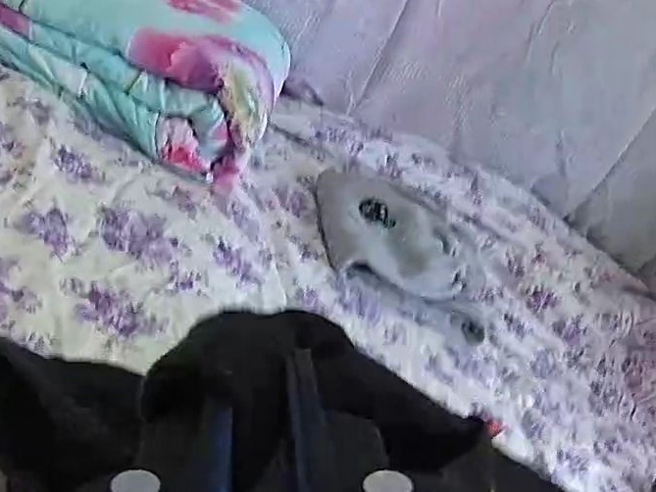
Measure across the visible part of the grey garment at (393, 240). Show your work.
True span: about 24.0 cm
Edge pixels: (316, 200), (479, 286)
Span in the image = sqrt((479 - 316)^2 + (286 - 200)^2) = 184 px
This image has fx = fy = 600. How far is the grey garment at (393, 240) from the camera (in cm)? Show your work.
Distance from the camera = focal length * true span / span in the image = 600 * 24.0 / 184 = 78.3 cm
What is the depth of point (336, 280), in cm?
63.9
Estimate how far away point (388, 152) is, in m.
0.94
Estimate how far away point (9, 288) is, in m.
0.34
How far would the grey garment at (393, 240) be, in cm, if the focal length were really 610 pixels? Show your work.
Distance from the camera = focal length * true span / span in the image = 610 * 24.0 / 184 = 79.6 cm
